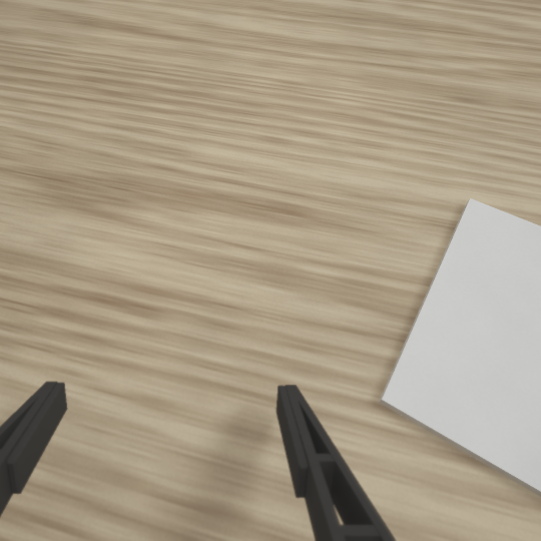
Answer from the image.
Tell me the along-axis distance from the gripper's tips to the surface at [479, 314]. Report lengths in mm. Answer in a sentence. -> The surface at [479, 314] lies ahead of the gripper tips, along the gripper axis, by 23 millimetres.
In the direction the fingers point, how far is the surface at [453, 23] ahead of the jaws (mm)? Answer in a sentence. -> The along-axis distance from the fingertips to the surface at [453, 23] works out to 156 millimetres.
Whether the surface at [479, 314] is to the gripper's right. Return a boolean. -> true
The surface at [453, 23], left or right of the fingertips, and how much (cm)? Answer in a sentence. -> With respect to the gripper tips, the lateral displacement of the surface at [453, 23] is 14 centimetres to the right.
